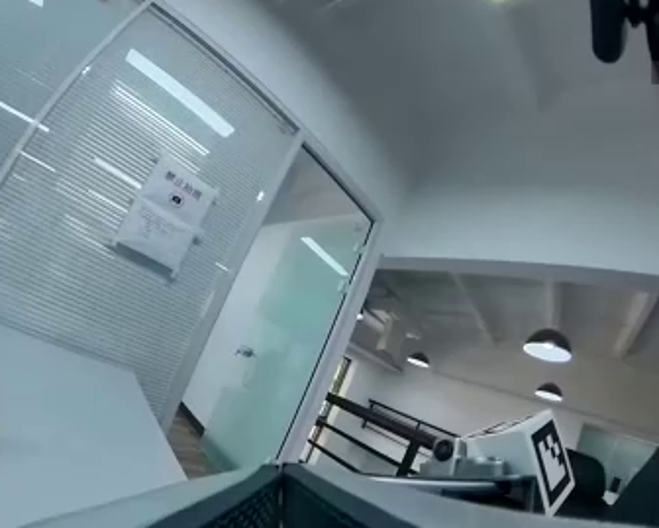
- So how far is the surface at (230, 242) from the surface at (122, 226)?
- 0.54 m
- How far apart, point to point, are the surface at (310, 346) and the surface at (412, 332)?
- 4.24 m
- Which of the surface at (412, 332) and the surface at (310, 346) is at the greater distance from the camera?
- the surface at (412, 332)
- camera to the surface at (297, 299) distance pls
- 2.36 m
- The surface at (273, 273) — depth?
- 2.64 m
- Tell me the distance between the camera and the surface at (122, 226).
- 1.09 m
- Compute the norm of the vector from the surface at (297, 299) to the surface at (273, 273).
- 0.42 m
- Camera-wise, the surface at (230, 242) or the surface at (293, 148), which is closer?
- the surface at (230, 242)
